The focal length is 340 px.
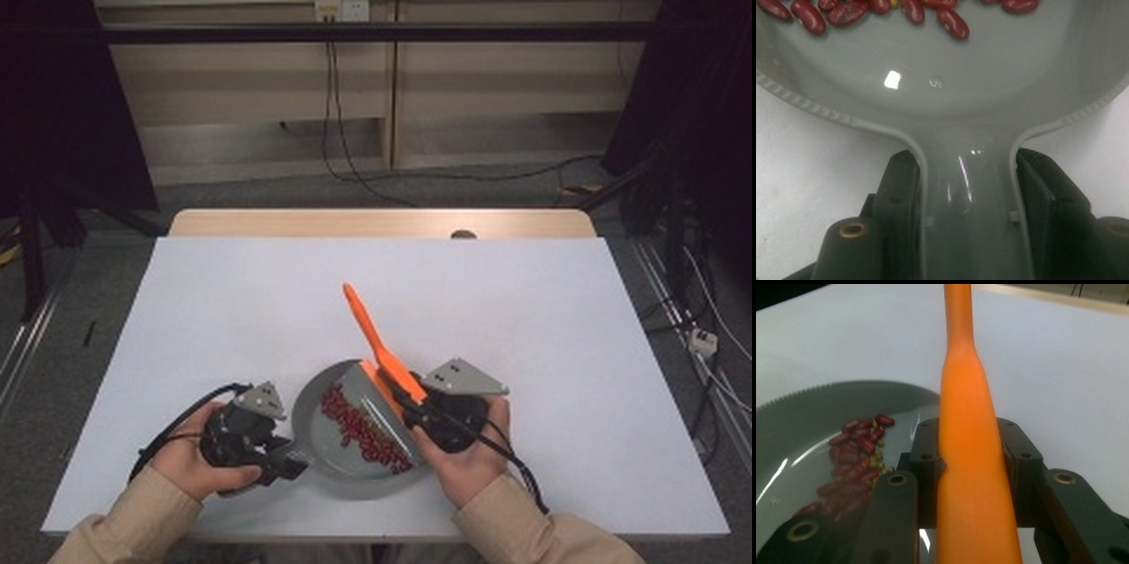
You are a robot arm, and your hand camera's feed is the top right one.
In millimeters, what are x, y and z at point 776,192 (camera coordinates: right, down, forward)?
(-57, 18, 113)

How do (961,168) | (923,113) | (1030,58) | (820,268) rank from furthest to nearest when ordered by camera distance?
1. (1030,58)
2. (923,113)
3. (961,168)
4. (820,268)

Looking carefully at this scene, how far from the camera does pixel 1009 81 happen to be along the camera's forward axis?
0.135 metres

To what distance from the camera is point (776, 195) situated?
4.42 inches

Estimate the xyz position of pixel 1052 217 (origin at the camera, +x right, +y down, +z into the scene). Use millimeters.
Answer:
(24, 17, 72)

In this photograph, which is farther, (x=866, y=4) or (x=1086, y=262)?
(x=866, y=4)

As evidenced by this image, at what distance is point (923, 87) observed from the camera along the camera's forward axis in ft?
0.403

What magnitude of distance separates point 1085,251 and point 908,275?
38mm

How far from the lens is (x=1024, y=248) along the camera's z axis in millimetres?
78

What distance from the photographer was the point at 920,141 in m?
0.097

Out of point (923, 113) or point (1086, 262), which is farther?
point (923, 113)

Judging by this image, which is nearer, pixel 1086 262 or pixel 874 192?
pixel 1086 262

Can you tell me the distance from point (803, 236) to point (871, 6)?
0.087m

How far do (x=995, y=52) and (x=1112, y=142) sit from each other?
0.218ft

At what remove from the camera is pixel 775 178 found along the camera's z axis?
0.374 ft

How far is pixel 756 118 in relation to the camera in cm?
11.9

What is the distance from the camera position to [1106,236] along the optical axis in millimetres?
65

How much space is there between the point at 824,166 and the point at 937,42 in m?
0.064

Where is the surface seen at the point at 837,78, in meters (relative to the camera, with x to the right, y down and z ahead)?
(-0.036, -0.021, 0.114)

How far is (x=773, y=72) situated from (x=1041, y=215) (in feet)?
0.256

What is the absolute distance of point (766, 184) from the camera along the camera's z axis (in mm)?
113

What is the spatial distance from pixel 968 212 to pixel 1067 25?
0.370ft

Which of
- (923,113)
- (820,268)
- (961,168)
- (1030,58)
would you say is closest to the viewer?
(820,268)
